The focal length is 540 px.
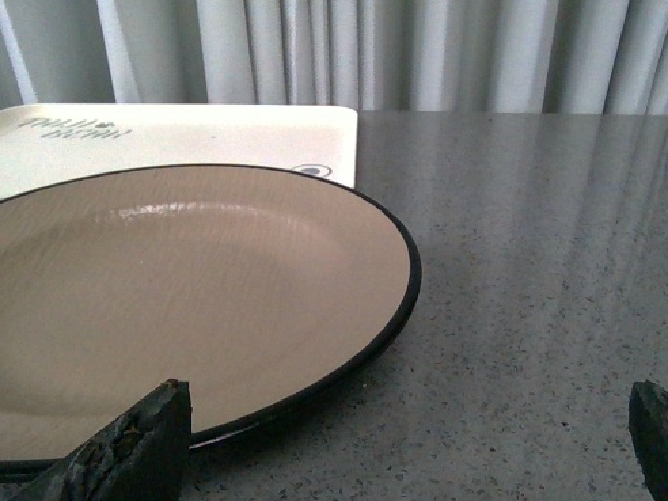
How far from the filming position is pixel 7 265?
0.841 ft

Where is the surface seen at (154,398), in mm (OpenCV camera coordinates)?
(-30, 25, 91)

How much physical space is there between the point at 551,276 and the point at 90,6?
604mm

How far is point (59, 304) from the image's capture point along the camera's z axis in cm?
24.6

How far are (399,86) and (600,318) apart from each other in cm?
45.9

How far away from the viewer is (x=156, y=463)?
8.5 cm

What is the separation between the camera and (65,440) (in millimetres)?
147

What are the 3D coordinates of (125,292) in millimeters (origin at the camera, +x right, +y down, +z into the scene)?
(-98, 20, 258)

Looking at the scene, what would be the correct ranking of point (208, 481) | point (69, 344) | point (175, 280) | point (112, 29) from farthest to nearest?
point (112, 29) > point (175, 280) > point (69, 344) > point (208, 481)

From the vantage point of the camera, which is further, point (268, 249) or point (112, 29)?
point (112, 29)

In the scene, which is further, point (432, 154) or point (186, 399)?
point (432, 154)

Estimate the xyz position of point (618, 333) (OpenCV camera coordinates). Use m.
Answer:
(0.139, 0.040, 0.255)

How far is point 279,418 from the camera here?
15.0 centimetres

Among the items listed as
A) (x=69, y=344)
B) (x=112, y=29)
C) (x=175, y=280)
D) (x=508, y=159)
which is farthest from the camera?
(x=112, y=29)

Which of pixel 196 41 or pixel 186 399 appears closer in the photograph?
pixel 186 399

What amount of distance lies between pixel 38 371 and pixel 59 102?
571mm

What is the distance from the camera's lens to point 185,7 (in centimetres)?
64.4

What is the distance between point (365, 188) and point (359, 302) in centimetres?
23.5

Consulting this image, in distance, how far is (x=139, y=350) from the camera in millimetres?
220

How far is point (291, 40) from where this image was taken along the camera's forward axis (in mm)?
616

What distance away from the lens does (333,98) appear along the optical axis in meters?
0.652

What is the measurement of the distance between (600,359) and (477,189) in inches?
8.37

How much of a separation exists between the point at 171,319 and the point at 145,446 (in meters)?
0.164
